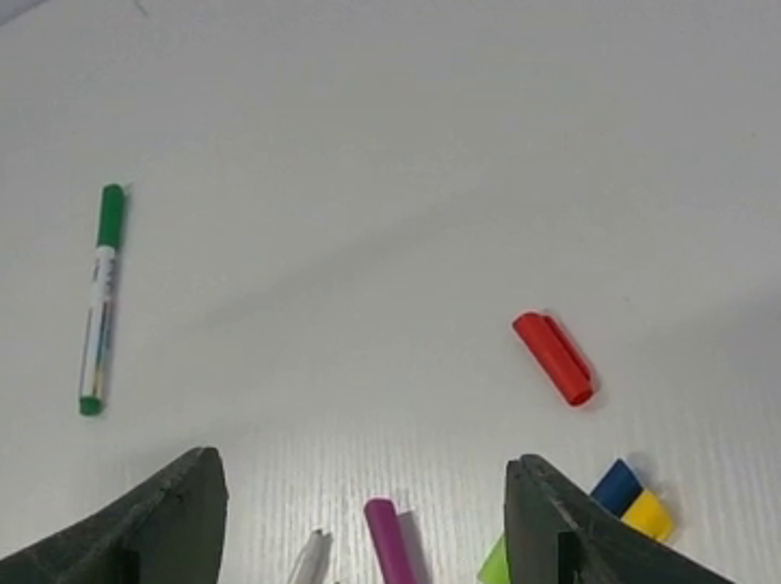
Question: To center the gripper on the dark blue cap at (615, 485), go left or right?
Answer: right

Question: How much reach is still needed along the approach axis to get level with the dark blue cap at (615, 485) (centimetres)? No need to be exact. Don't use digits.
Answer: seven centimetres

Question: The gripper needs to line up with the red cap at (554, 357); what side-to-side move does that take (centimetres)? No need to be exact. Don't use digits.
Answer: right by six centimetres

Question: Are the gripper fingertips closer than 30 centimetres to the stubby magenta plastic cap at (392, 552)?
Answer: yes

Question: How much reach is still needed along the approach axis to get level with the red cap at (554, 357) (centimetres)? No need to be exact. Don't use digits.
Answer: twelve centimetres

